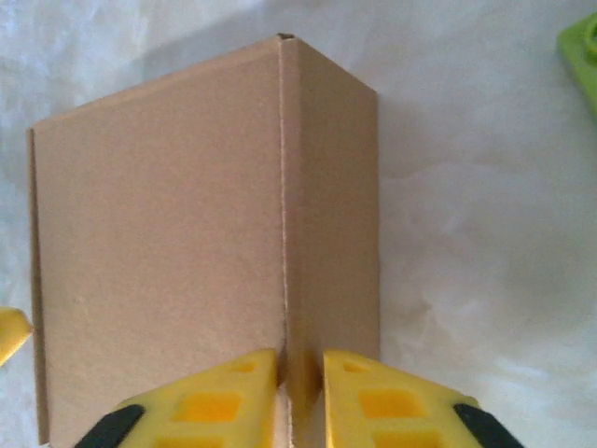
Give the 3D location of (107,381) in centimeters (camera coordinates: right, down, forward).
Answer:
(-7.1, 5.7, 13.6)

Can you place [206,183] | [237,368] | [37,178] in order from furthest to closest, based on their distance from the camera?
[37,178] > [206,183] > [237,368]

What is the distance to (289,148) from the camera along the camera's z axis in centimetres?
8.7

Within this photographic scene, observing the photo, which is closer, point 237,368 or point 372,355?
point 237,368

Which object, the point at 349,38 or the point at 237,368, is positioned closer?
the point at 237,368

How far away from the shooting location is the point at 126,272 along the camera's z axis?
12.7 centimetres

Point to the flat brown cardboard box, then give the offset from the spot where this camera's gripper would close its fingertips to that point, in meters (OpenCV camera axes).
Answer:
(169,243), offset (-0.041, -0.031, 0.020)

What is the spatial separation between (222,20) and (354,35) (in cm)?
7.0

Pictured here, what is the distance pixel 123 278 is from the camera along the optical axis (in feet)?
0.420

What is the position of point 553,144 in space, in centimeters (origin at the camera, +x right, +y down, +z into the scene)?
(6.9, -2.3, 9.9)

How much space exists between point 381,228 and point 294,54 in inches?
2.60

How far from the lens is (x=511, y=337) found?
10.7cm

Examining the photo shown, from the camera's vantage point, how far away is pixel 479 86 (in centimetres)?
10.8

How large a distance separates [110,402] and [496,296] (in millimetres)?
140

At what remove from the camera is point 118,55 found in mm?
213

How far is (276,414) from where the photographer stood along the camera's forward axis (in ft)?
0.282

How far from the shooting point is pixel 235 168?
0.097 metres
